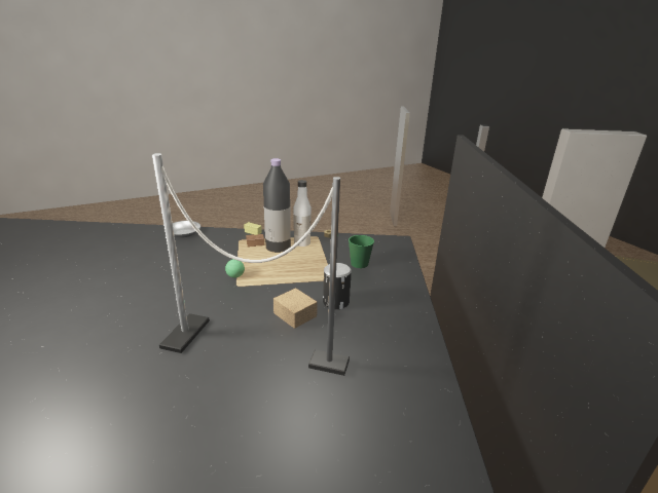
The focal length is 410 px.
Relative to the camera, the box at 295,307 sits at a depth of 1.03 metres.
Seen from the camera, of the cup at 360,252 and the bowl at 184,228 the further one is the bowl.
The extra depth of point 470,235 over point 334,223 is 0.45 metres.
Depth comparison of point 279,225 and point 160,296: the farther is point 279,225.
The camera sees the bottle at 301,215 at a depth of 1.39 metres.
